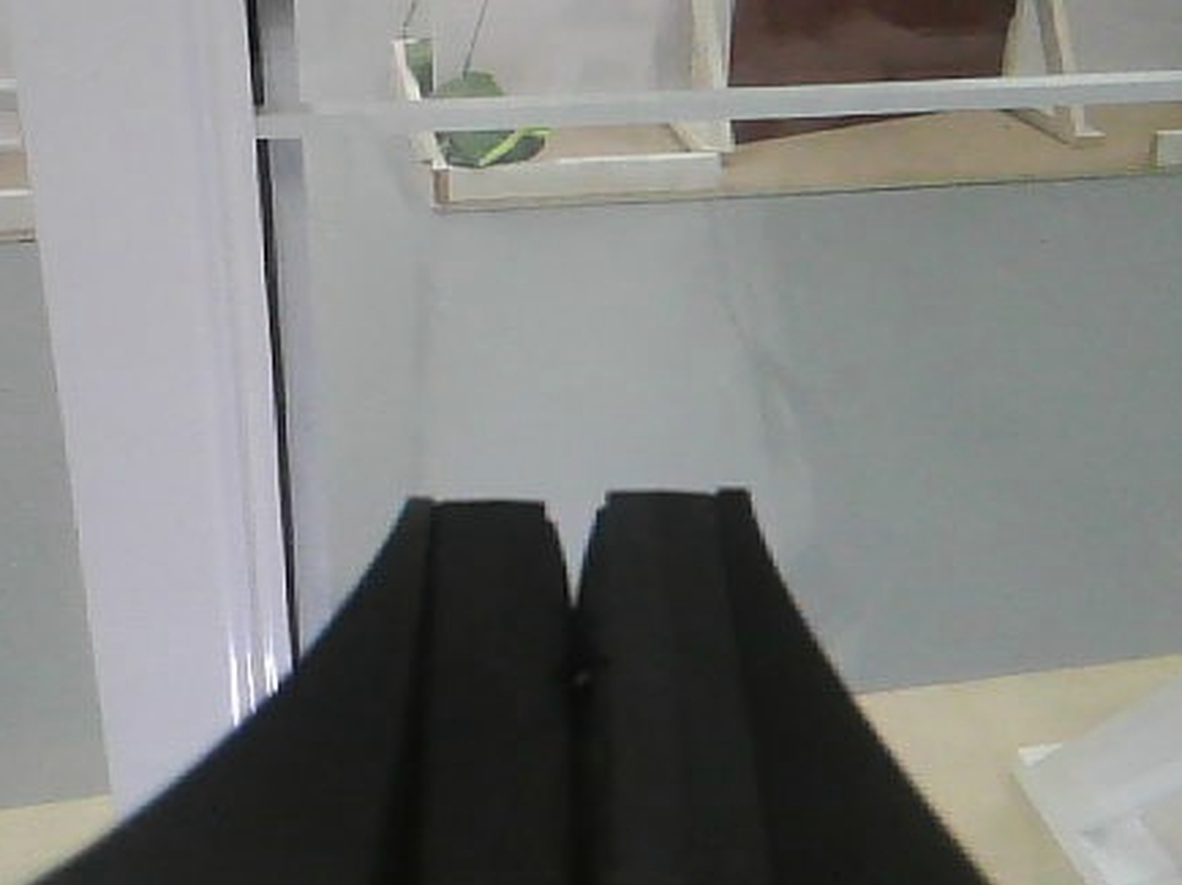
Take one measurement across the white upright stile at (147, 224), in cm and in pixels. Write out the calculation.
Real size: about 8.1 cm
Opposite edges: (35, 233), (260, 216)
Apparent size = sqrt((260 - 35)^2 + (233 - 216)^2) = 226 px
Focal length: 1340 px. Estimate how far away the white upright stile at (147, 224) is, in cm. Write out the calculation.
Depth = focal length * real size / apparent size = 1340 * 8.1 / 226 = 48.0 cm
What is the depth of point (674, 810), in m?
0.077
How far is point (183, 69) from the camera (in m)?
0.476
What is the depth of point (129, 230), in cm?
49.6
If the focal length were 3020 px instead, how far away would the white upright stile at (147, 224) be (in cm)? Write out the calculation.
Depth = focal length * real size / apparent size = 3020 * 8.1 / 226 = 108.2 cm
